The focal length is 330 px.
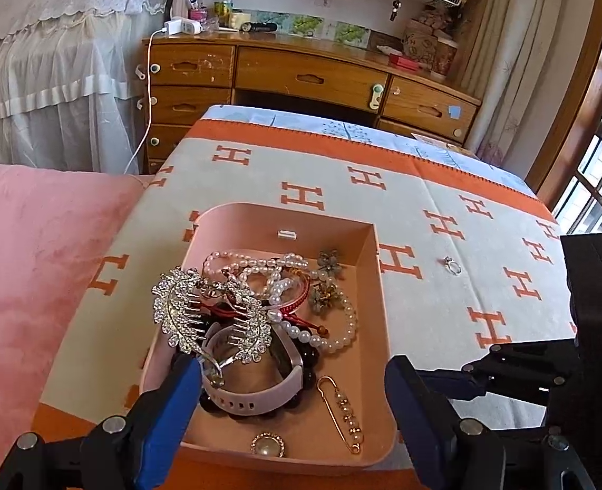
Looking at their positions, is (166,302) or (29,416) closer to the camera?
(166,302)

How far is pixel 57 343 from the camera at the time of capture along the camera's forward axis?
11.49 inches

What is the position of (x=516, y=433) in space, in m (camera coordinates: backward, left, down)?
(-0.110, -0.105, 0.086)

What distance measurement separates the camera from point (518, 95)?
0.846 metres

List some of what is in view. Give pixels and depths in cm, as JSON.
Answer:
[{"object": "wooden desk", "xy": [312, 78], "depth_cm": 96.0}, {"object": "pink tray", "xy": [374, 285], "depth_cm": 21.5}, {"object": "brooch", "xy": [269, 445], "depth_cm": 15.7}, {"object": "gold pin", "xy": [341, 414], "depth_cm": 17.9}, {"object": "crystal hair comb", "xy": [176, 311], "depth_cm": 15.7}]

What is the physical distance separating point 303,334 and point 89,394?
0.145 meters

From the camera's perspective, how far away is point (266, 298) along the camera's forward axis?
0.215 meters

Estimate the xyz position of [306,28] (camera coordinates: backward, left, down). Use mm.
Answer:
(-1273, -35, -1014)

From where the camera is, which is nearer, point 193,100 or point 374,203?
point 374,203

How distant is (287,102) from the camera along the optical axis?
105.8 centimetres

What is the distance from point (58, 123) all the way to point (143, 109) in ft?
1.198

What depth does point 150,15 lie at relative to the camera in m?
0.932

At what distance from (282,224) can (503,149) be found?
1.094m

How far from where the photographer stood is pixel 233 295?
19.2cm

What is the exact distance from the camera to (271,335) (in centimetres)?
19.0

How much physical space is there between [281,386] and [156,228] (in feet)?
0.642

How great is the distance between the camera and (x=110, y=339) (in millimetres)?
189
